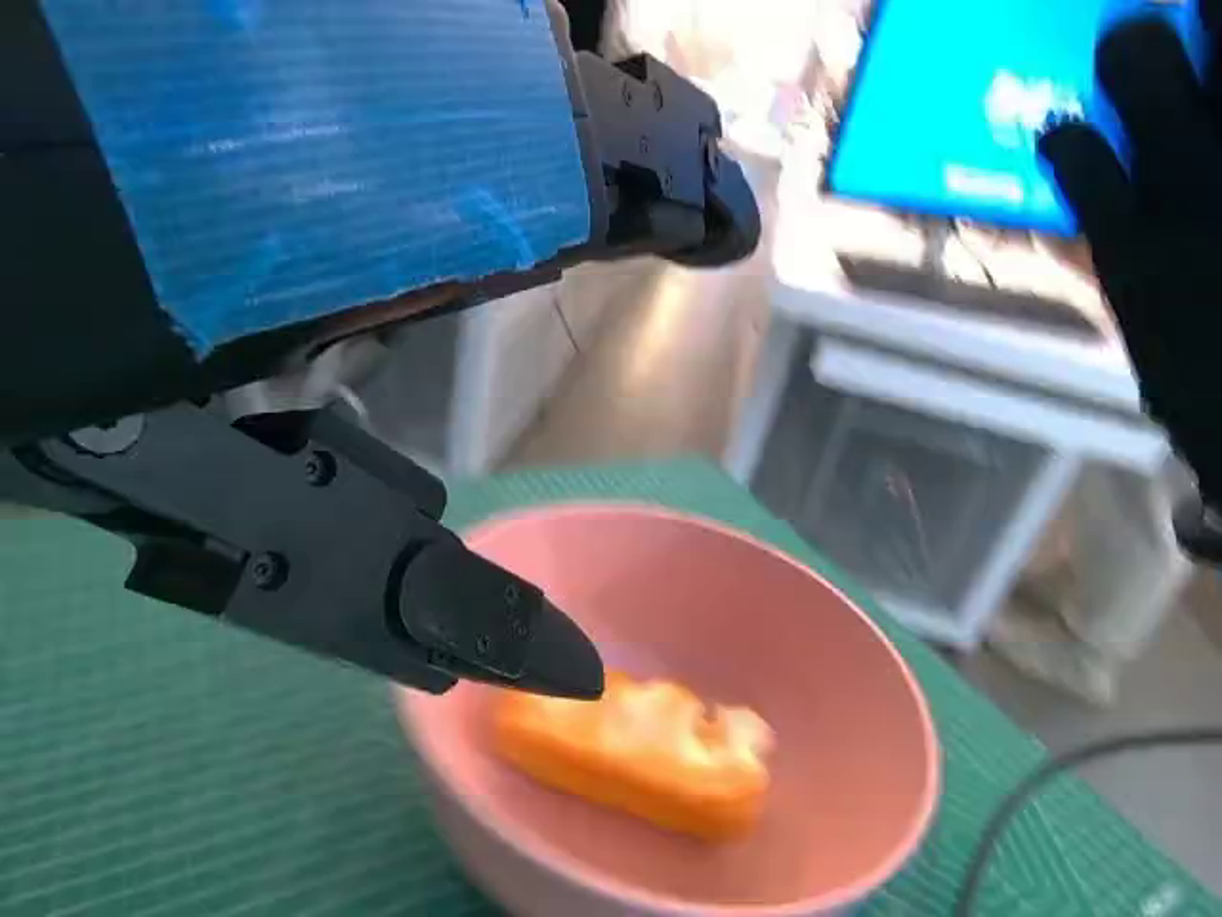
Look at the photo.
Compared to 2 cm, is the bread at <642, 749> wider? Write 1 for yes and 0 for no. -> 1
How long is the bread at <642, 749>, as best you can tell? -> About 10.6 cm, I think.
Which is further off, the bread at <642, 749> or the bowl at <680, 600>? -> The bowl is deeper.
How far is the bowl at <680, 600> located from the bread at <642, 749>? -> My estimate is 8.9 cm.
